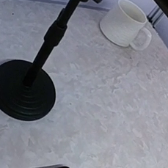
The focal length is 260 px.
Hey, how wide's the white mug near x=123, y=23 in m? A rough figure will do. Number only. 0.13
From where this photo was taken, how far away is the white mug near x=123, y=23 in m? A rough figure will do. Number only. 0.61
